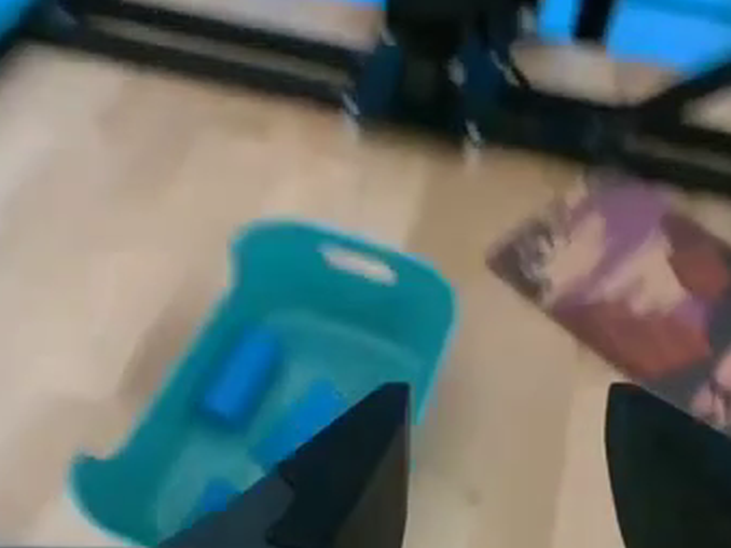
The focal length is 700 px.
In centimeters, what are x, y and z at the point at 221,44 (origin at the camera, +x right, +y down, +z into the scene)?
(-13.2, -21.3, 67.5)

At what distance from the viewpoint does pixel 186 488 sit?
41.1 cm

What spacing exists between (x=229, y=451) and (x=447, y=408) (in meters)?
0.14

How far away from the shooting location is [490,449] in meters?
0.43

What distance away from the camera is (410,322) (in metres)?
0.44

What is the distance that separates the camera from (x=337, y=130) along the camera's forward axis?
2.021 feet

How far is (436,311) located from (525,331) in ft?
0.32

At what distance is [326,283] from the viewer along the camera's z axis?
458 mm

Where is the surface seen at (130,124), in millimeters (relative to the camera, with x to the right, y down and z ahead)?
(-195, -125, 615)

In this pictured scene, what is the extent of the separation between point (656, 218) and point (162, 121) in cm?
41.9

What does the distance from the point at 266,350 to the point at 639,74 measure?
0.45 meters

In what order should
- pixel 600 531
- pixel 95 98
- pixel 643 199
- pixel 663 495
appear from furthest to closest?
pixel 95 98 > pixel 643 199 > pixel 600 531 > pixel 663 495

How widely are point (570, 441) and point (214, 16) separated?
509 mm

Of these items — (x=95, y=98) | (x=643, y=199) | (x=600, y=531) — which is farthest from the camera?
(x=95, y=98)

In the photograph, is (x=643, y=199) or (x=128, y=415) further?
(x=643, y=199)

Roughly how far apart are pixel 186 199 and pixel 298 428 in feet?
0.75

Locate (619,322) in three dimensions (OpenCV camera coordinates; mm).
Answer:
(181, 34, 480)

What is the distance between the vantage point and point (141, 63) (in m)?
0.66

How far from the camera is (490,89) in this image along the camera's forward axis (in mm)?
591

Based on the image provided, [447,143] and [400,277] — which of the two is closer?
[400,277]

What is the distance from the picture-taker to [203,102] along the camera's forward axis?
636 mm

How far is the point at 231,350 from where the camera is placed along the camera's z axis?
1.444ft
